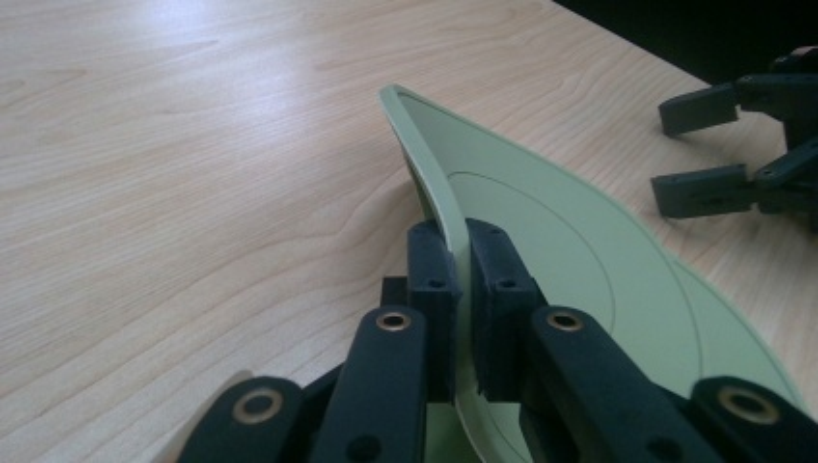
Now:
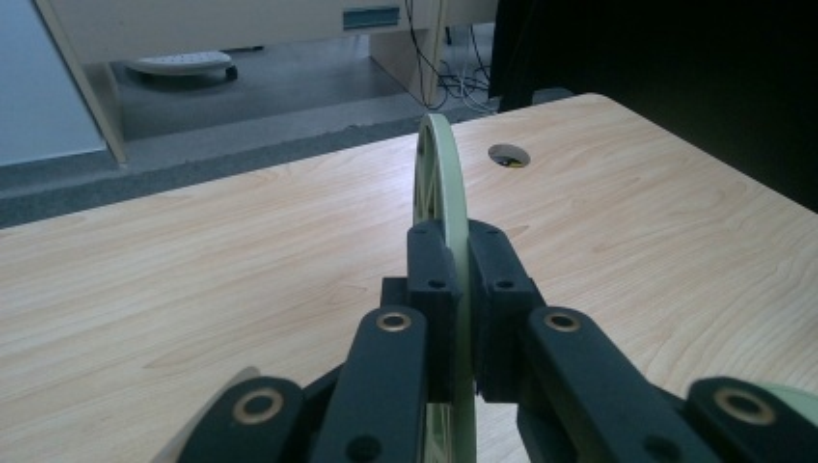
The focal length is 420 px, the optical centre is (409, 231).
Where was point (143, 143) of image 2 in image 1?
out of view
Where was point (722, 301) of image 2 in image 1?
[489, 120]
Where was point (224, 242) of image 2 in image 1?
out of view
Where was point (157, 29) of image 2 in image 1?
out of view
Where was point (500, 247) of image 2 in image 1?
on the gripper
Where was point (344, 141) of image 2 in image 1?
hidden
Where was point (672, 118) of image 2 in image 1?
out of view
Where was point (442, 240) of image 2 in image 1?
on the gripper
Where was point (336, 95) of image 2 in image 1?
out of view
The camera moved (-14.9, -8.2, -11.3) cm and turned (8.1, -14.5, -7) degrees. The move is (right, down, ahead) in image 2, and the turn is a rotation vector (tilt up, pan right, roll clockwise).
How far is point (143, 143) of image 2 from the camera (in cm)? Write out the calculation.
In image 1: out of view, so can't triangulate
Depth ≈ 139.8 cm
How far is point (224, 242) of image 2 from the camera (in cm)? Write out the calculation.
In image 1: out of view, so can't triangulate
Depth ≈ 35.4 cm
